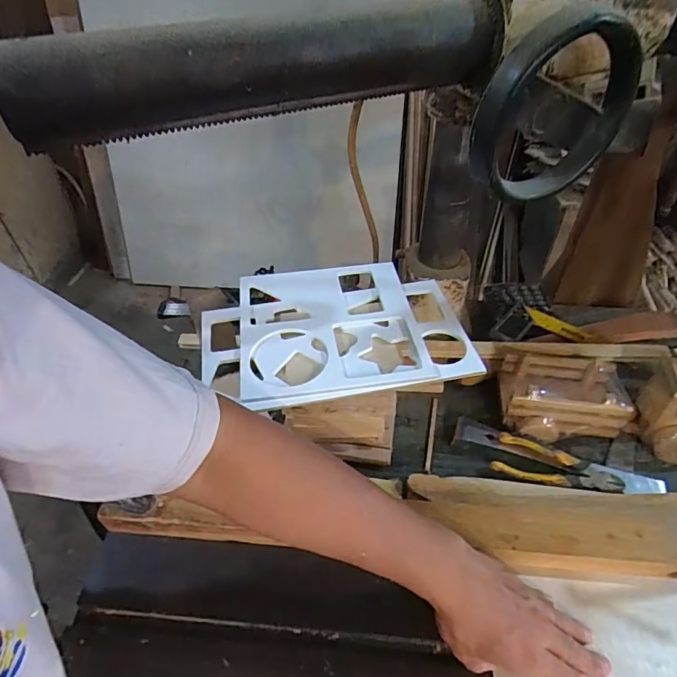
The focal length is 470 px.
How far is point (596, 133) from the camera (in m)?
0.371
